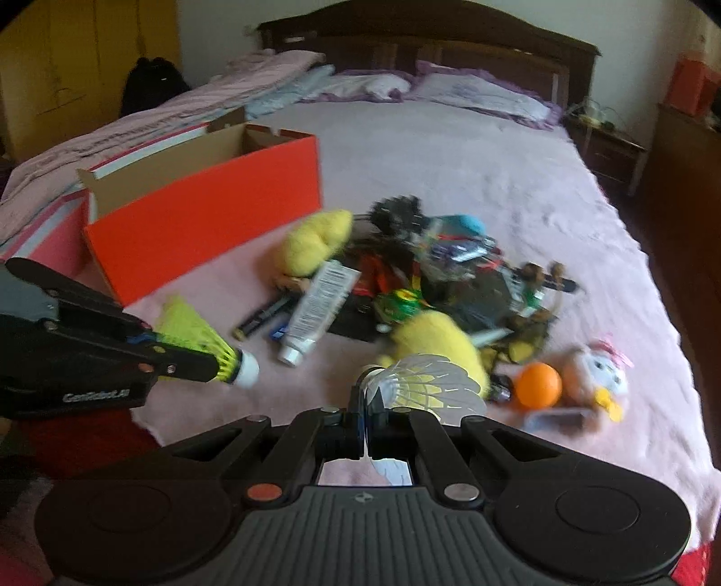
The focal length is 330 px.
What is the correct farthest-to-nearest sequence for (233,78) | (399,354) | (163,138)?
(233,78)
(163,138)
(399,354)

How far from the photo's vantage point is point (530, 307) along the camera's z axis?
0.935 feet

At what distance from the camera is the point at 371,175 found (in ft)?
2.036

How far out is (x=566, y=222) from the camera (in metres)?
0.508

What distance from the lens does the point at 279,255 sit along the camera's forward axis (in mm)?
356

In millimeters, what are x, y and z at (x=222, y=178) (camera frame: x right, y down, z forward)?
(-174, -166, 360)

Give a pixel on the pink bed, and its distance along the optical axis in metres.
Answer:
(451, 171), 0.649 metres

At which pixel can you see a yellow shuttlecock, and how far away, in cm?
(203,343), 20.1 cm

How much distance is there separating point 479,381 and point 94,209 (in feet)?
1.837

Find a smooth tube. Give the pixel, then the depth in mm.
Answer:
(316, 311), 315 mm

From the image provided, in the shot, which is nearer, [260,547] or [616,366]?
[260,547]

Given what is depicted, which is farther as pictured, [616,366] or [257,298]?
[257,298]

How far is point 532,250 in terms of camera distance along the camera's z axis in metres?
0.434

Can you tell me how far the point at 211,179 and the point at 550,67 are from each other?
1.844 meters

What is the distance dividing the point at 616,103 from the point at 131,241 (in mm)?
2210

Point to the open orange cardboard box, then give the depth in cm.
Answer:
[203,221], 37.3 cm

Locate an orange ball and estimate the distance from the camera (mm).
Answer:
(539,384), 244 mm

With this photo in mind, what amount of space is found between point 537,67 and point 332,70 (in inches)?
45.15

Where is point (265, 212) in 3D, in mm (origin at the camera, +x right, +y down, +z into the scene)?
(-136, -141, 433)

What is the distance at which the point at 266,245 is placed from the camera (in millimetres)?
433

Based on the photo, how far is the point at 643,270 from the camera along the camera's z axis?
41.7 centimetres

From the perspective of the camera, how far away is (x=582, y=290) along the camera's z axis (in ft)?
1.213
